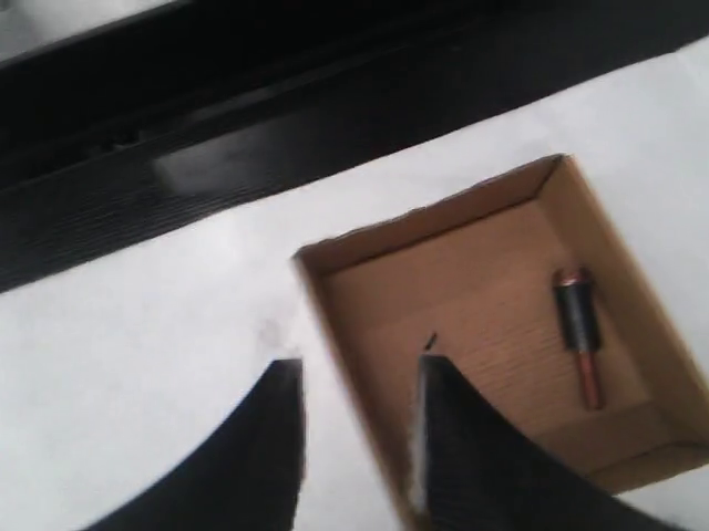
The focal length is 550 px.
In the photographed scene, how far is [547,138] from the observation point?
33.7cm

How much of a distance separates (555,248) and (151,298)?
23.7 cm

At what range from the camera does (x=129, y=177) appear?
13.68 inches

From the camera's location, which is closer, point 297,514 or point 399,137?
point 297,514

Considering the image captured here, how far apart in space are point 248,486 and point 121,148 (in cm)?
32.9

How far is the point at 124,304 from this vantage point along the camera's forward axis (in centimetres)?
32.1

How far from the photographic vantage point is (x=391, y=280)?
1.040ft

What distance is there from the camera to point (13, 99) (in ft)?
1.132

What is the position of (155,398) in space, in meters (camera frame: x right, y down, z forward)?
(-0.110, 0.087, 0.305)

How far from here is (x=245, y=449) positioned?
79mm

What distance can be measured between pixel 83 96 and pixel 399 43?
21.2 centimetres

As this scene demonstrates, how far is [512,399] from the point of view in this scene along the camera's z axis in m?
0.294

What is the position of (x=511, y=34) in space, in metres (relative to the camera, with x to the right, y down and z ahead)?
(0.105, -0.139, 0.370)

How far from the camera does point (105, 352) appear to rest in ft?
1.029

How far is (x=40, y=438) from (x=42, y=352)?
47 mm

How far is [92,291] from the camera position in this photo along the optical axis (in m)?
0.324

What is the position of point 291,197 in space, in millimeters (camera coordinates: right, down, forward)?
(-39, -27, 333)

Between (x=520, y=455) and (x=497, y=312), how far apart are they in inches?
9.41

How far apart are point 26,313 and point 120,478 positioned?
11.2 cm

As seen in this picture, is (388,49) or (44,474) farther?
(388,49)
